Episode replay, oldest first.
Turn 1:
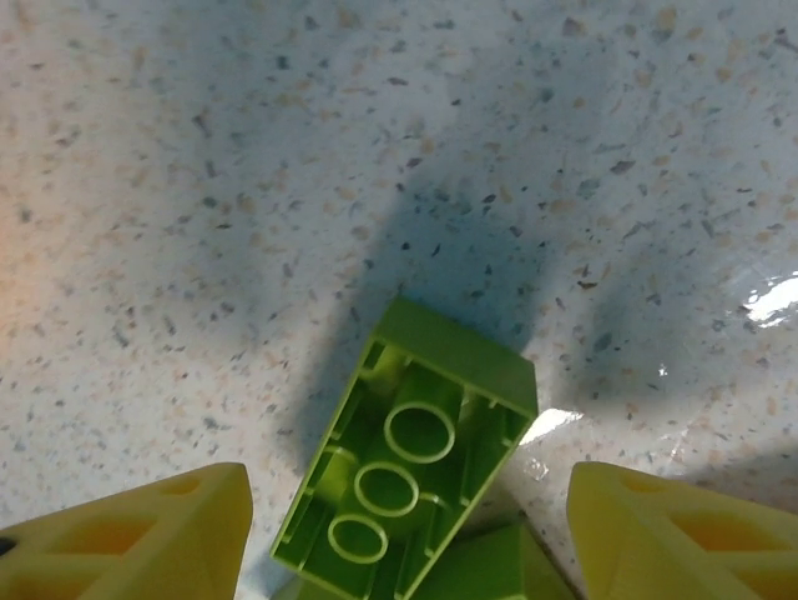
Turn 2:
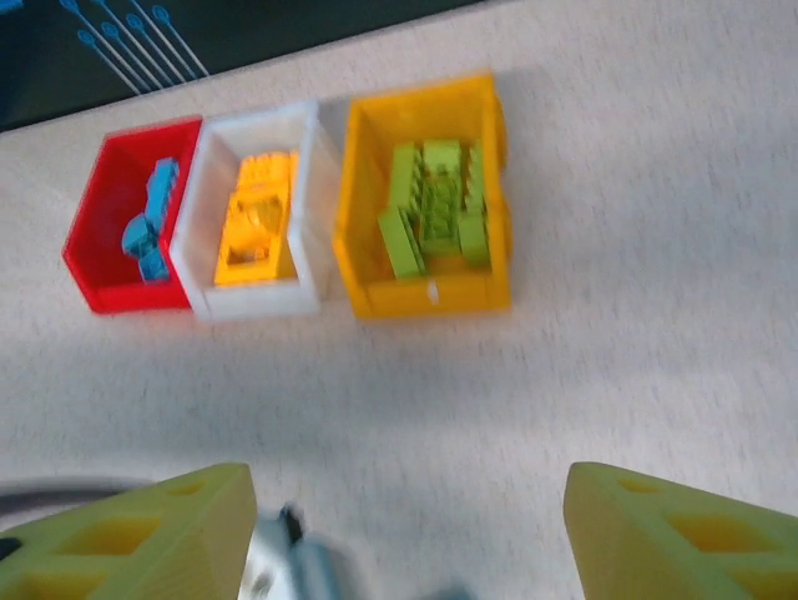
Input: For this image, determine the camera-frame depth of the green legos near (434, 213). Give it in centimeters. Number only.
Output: 40.7
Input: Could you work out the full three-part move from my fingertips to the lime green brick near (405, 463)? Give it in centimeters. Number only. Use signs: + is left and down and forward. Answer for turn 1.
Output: [+0.0, -0.3, +0.3]
